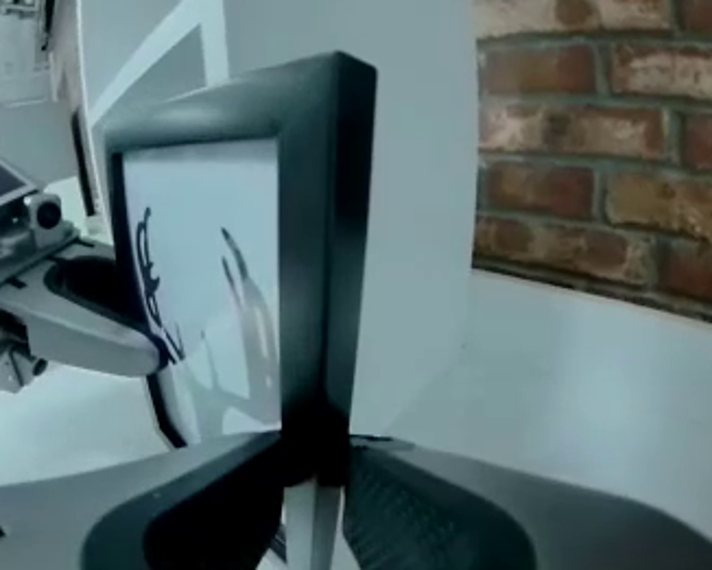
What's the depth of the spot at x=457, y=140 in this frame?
22.5 cm
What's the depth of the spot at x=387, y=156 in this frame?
16.1 cm
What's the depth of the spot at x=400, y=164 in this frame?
17.2 cm
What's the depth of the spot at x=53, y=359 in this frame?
12.9 cm
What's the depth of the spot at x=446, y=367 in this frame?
30.0 cm
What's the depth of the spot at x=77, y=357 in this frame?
13.2 cm
